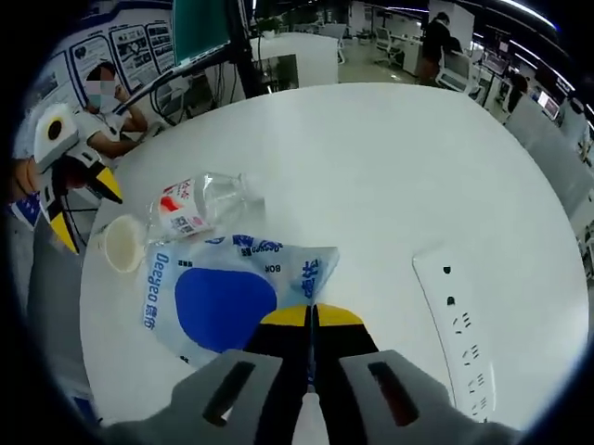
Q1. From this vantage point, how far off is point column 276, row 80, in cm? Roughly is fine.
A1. 157 cm

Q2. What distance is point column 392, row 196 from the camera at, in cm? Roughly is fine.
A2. 21 cm

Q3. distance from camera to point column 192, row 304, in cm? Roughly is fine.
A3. 14 cm

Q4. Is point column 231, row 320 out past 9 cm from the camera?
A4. yep

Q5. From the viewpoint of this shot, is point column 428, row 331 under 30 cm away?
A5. yep

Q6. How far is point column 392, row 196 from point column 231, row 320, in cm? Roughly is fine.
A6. 21 cm

